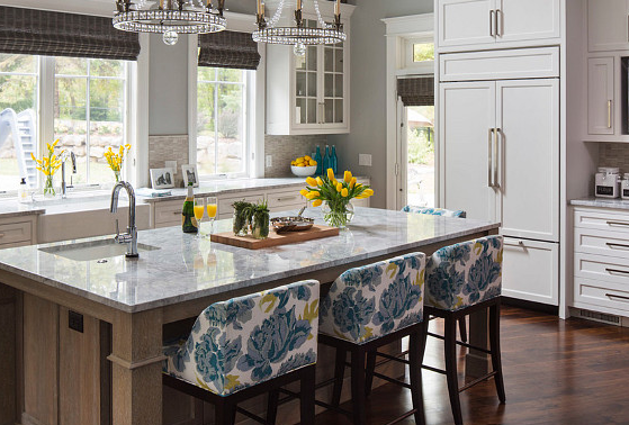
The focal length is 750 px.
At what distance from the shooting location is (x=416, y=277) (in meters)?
3.52

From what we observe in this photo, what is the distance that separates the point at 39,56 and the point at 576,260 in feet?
14.4

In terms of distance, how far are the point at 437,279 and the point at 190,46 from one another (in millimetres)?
3718

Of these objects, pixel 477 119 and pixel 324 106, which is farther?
pixel 324 106

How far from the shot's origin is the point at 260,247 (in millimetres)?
3678

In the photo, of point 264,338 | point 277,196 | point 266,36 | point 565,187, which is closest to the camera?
point 264,338

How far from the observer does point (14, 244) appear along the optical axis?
4953mm

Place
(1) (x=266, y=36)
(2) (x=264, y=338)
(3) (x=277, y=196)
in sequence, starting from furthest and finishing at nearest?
(3) (x=277, y=196)
(1) (x=266, y=36)
(2) (x=264, y=338)

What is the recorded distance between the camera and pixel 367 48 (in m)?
7.68

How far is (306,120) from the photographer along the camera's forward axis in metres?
7.42

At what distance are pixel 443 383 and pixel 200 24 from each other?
2537mm

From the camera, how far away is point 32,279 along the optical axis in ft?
10.2

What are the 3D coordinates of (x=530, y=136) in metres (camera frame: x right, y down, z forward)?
(1.69, -0.59, 5.83)

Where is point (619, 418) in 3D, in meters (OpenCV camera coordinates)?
(1.59, 1.07, 3.88)

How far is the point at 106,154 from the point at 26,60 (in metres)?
0.91

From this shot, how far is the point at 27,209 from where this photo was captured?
5.01 metres

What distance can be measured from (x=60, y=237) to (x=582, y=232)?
150 inches

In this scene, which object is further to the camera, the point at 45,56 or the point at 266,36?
the point at 45,56

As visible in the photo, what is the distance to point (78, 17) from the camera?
5783 millimetres

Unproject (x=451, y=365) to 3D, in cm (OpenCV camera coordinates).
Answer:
(70, 79, 383)

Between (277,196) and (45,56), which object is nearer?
(45,56)

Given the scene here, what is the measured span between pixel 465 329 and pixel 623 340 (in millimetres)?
1189

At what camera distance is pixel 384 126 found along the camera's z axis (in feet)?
25.0
